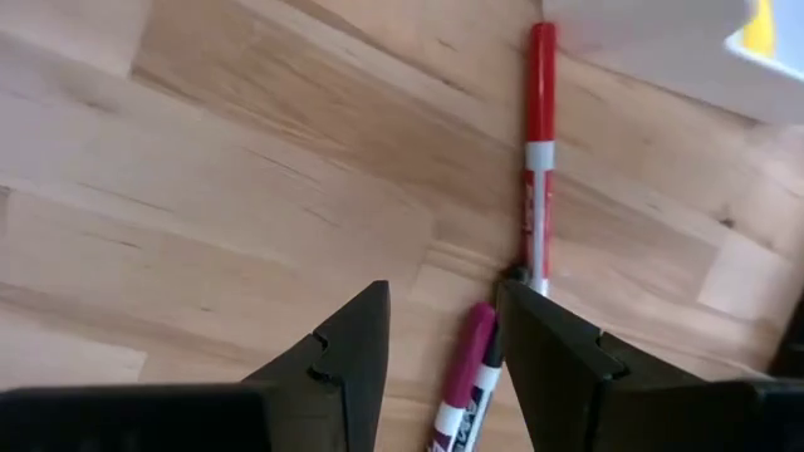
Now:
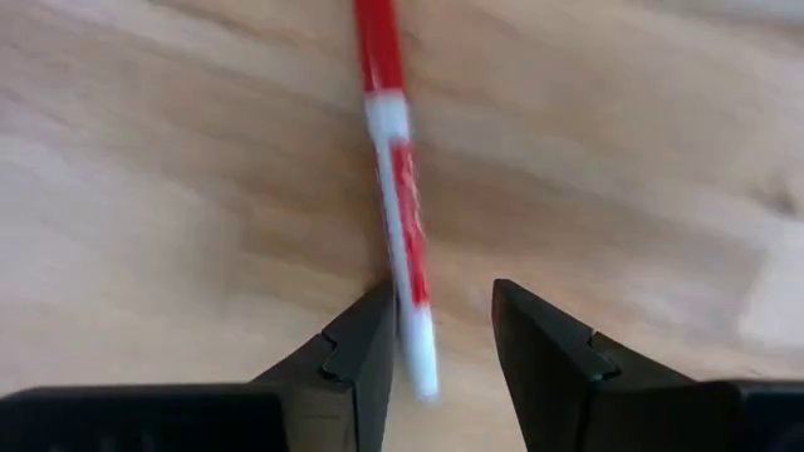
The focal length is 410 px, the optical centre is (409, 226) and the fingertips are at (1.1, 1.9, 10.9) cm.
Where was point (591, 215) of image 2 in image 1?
[629, 220]
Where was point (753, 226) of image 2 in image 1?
[712, 234]
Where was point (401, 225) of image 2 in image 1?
[543, 225]
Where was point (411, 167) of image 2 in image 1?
[552, 189]
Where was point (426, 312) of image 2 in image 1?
[545, 282]
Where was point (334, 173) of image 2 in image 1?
[497, 188]
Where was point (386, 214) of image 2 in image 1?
[534, 217]
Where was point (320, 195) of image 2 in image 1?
[487, 202]
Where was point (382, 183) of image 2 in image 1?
[534, 199]
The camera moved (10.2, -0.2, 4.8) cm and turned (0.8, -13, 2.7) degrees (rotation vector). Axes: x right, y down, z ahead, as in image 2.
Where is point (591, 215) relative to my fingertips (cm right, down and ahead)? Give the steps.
In image 1: (629, 220)
Lens distortion: small
With the camera's turn undone = (629, 220) rotated by (-0.8, 13, -2.7) degrees = (767, 211)
Shift in x = 767 - 591 = 176 px
Pixels from centre = 767 - 409 = 358 px
Depth = (focal length * move right - pixels from centre * move ahead) / shift = (410 * 10.2 - 358 * 4.8) / 176 = (4182 - 1718.4) / 176 = 2463.6 / 176 = 14.0 cm
Right of the camera = (x - centre x) * depth / focal length = (591 - 409) * 14.0 / 410 = 6.2 cm
Down from the camera = (y - centre y) * depth / focal length = (215 - 226) * 14.0 / 410 = -0.4 cm
Offset = (right, down, depth) - fingertips = (6.2, -0.4, 14.0) - (1.1, 1.9, 10.9) = (5.1, -2.3, 3.1) cm
Is that point where the fingertips would close? no
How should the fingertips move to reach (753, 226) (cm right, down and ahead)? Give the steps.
In image 1: (712, 234)
Lens distortion: small
With the camera's turn undone = (712, 234) rotated by (-0.8, 13, -2.7) degrees = (889, 222)
Shift in x = 889 - 753 = 136 px
Pixels from centre = 889 - 409 = 480 px
Depth = (focal length * move right - pixels from centre * move ahead) / shift = (410 * 10.2 - 480 * 4.8) / 136 = (4182 - 2304) / 136 = 1878 / 136 = 13.8 cm
Right of the camera = (x - centre x) * depth / focal length = (753 - 409) * 13.8 / 410 = 11.6 cm
Down from the camera = (y - centre y) * depth / focal length = (226 - 226) * 13.8 / 410 = 0.0 cm
Offset = (right, down, depth) - fingertips = (11.6, 0.0, 13.8) - (1.1, 1.9, 10.9) = (10.5, -1.9, 2.9) cm
Is that point where the fingertips would close? no
